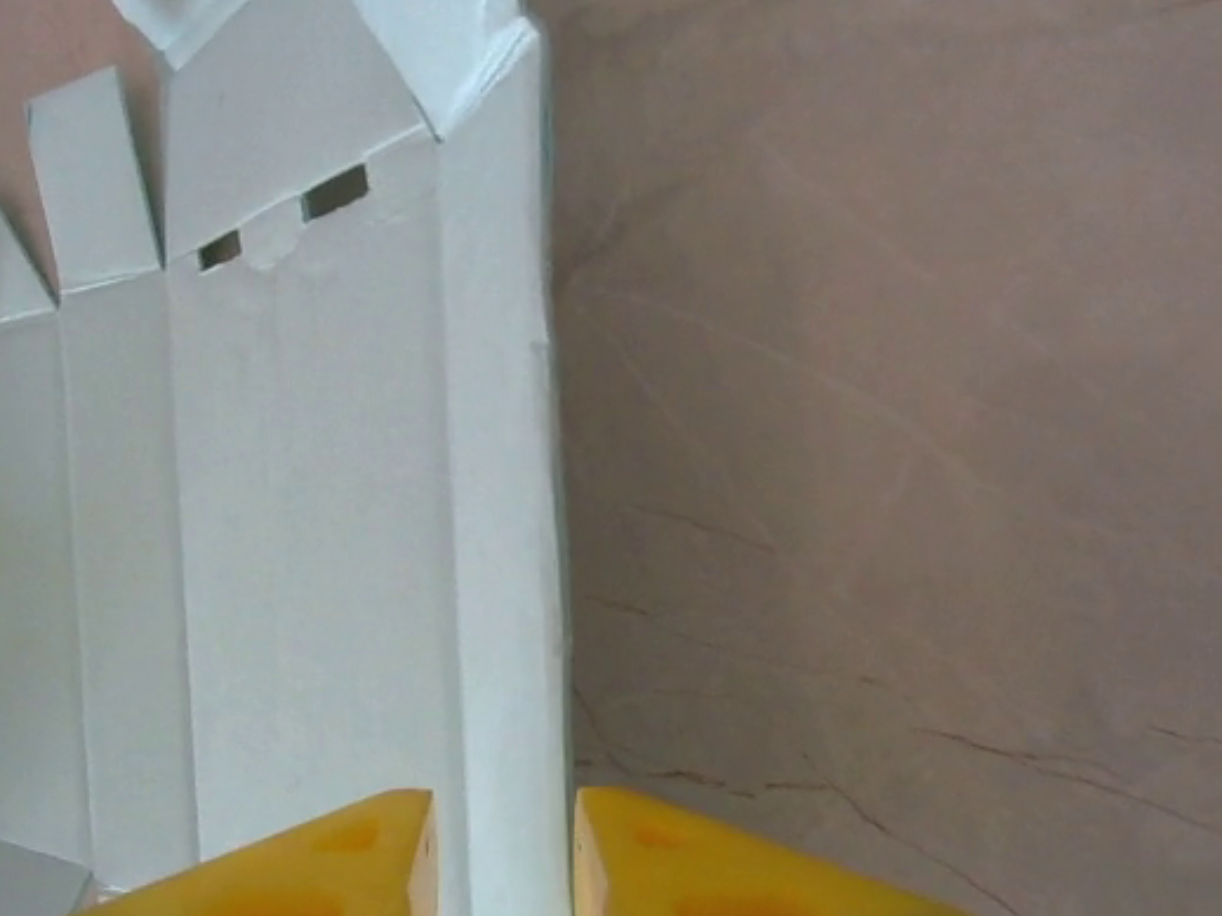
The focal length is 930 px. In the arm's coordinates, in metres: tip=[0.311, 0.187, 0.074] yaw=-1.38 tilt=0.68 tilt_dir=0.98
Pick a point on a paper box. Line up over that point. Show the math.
Paper box: pixel (224, 580)
Going straight down, the gripper lands at: (698, 704)
Gap right in the picture ≈ -0.096 m
Gap up in the picture ≈ 0.016 m
Picture right, in the arm's axes = (cos(yaw), sin(yaw)) = (cos(-1.38), sin(-1.38)) = (0.190, -0.982)
Picture up, in the arm's axes = (-sin(yaw), cos(yaw)) = (0.982, 0.190)
Move = gap right × picture right + gap up × picture up = -0.096 × (0.190, -0.982) + 0.016 × (0.982, 0.190) = (-0.003, 0.097) m
Target = tip + move = (0.311, 0.187) + (-0.003, 0.097) = (0.308, 0.284) m
Distance to move = √((-0.003)² + 0.097²) = 0.097 m
Lined up to begin with (within 0.02 m)? 0.097 ≥ 0.02, so no
